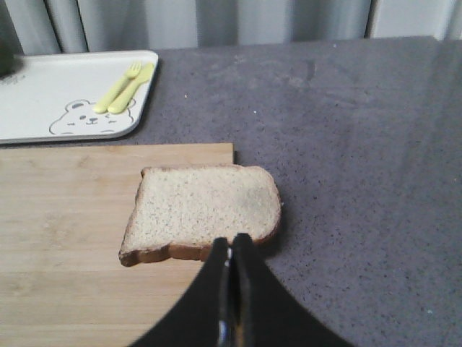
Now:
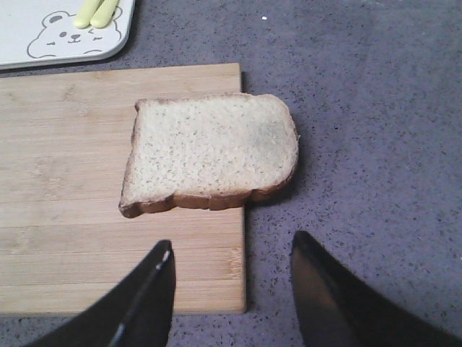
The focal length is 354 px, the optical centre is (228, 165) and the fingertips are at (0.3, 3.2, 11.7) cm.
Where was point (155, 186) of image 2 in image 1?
[153, 237]
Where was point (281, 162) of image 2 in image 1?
[266, 220]
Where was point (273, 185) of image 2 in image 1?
[258, 239]
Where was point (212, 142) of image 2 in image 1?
[206, 202]
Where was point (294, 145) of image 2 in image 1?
[277, 207]
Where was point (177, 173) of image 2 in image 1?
[174, 227]
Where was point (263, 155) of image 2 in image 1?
[250, 214]
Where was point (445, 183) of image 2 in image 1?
[410, 246]
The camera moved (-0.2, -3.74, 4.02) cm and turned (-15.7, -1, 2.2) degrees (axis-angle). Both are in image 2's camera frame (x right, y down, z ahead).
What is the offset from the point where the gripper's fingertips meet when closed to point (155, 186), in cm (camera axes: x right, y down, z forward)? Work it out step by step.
Same point in image 1: (153, 237)
Lens distortion: small
Corrected for the turn = (153, 237) rotated by (15.7, 1, -2.2) degrees = (162, 142)
Shift in y = 142 - 186 = -44 px
Pixels from centre = 142 - 165 = -23 px
Depth = (focal length * move down - pixels from centre * move ahead) / shift = (354 * (-3.74) - (-23) * 4.02) / (-44) = (-1323.96 - (-92.46)) / (-44) = -1231.5 / (-44) = 28.0 cm
Right of the camera = (x - centre x) * depth / focal length = (155 - 228) * 28.0 / 354 = -5.8 cm
Down from the camera = (y - centre y) * depth / focal length = (186 - 165) * 28.0 / 354 = 1.7 cm
From the fingertips = (right, down, depth) - fingertips = (-5.8, 1.7, 28.0) - (0.3, 3.2, 11.7) = (-6.1, -1.5, 16.3) cm
Between the fingers? no
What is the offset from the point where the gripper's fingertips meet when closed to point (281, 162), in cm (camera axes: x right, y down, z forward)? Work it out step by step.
Same point in image 1: (266, 220)
Lens distortion: small
Corrected for the turn = (266, 220) rotated by (15.7, 1, -2.2) degrees = (272, 121)
Shift in y = 121 - 162 = -41 px
Pixels from centre = 121 - 165 = -44 px
Depth = (focal length * move down - pixels from centre * move ahead) / shift = (354 * (-3.74) - (-44) * 4.02) / (-41) = (-1323.96 - (-176.88)) / (-41) = -1147.08 / (-41) = 28.0 cm
Right of the camera = (x - centre x) * depth / focal length = (281 - 228) * 28.0 / 354 = 4.2 cm
Down from the camera = (y - centre y) * depth / focal length = (162 - 165) * 28.0 / 354 = -0.2 cm
From the fingertips = (right, down, depth) - fingertips = (4.2, -0.2, 28.0) - (0.3, 3.2, 11.7) = (3.9, -3.4, 16.3) cm
Between the fingers? no
